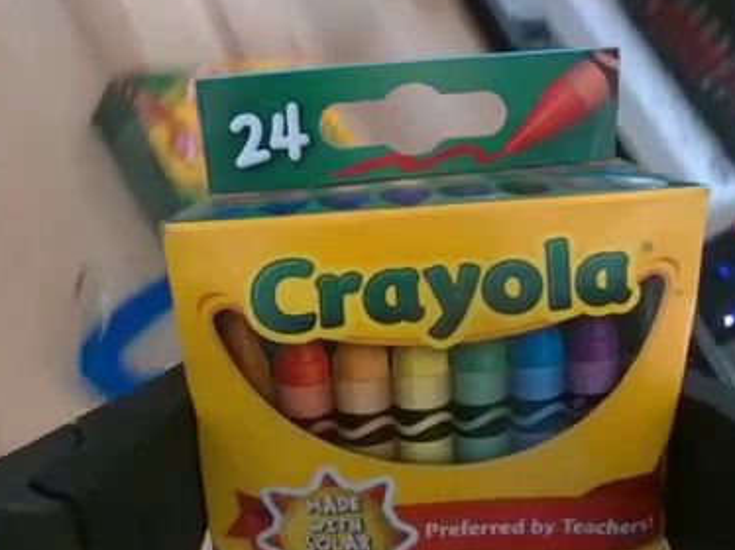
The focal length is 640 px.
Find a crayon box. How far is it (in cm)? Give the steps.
Location: (435, 297)
Endpoints: (181, 331), (688, 331)
Apparent size = 688 - 181 = 507 px
Actual size ≈ 6.8 cm
Distance from the camera = focal length * actual size / apparent size = 640 * 6.8 / 507 = 8.6 cm
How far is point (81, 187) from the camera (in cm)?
22.6
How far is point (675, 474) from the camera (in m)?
0.09
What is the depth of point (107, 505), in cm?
6.5
